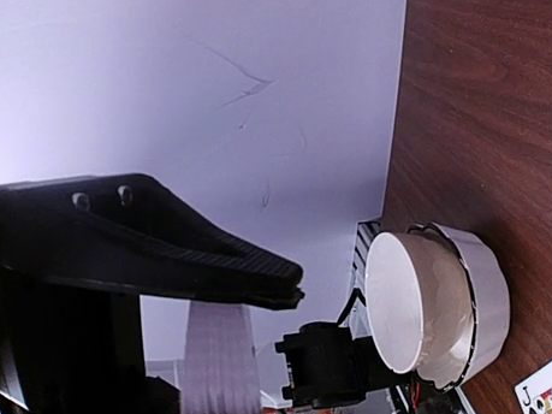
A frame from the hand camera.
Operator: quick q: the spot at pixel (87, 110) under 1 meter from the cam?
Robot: yes
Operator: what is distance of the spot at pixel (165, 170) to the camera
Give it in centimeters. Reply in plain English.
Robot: Seen from the camera, the spot at pixel (165, 170) lies at a depth of 51 centimeters.
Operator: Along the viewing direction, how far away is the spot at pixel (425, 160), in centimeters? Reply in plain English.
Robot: The camera sees the spot at pixel (425, 160) at a depth of 39 centimeters.
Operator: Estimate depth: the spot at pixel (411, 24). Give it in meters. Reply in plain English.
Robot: The camera sees the spot at pixel (411, 24) at a depth of 0.38 meters.
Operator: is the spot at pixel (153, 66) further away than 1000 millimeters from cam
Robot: no
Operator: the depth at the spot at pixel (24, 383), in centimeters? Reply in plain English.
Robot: The z-distance from the camera to the spot at pixel (24, 383) is 10 centimeters.
